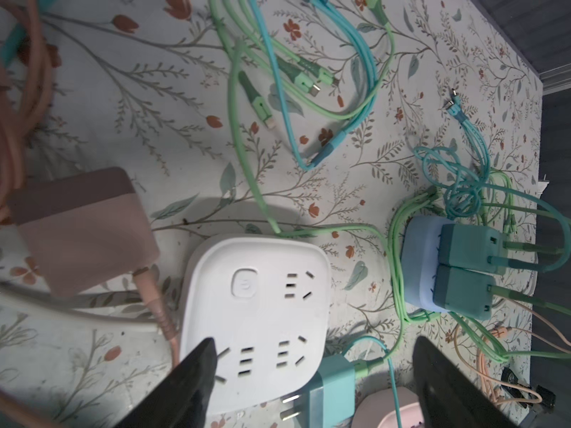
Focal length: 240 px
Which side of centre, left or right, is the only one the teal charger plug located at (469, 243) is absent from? Left.
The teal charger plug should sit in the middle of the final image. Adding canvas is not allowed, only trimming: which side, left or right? Left.
